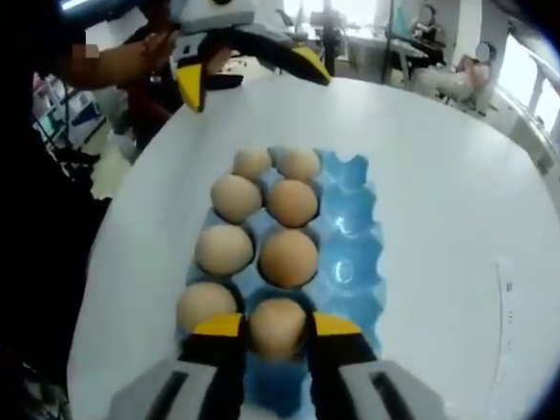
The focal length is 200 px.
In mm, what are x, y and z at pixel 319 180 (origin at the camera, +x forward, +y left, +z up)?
(178, -35, 26)

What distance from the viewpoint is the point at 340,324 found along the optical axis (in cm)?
8.5

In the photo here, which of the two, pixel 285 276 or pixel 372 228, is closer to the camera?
pixel 285 276

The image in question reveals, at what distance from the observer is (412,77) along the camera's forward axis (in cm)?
132.6

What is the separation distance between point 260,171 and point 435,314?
21.8 centimetres

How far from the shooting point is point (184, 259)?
6.91 inches

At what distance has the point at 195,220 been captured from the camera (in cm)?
20.2

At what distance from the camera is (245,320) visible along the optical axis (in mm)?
110

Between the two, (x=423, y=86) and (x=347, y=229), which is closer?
(x=347, y=229)

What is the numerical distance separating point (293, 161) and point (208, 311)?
14.0 centimetres

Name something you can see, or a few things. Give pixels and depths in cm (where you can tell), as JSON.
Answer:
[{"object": "blue egg tray", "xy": [353, 235], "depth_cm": 15.6}, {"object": "table", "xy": [252, 74]}]

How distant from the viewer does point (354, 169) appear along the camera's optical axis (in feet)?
0.659

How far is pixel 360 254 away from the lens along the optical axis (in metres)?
0.148

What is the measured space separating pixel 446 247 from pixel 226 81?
53.0cm

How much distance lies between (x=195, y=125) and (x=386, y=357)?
424 millimetres

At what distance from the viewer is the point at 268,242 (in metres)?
0.136

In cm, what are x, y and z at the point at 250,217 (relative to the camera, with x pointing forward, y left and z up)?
(15.9, 2.4, -0.6)
